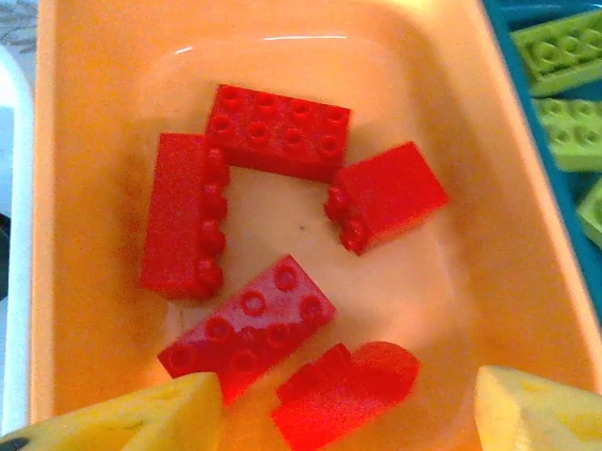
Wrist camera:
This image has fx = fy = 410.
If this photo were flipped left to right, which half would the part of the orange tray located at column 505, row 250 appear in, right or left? Left.
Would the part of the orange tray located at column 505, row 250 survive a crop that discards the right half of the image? No.
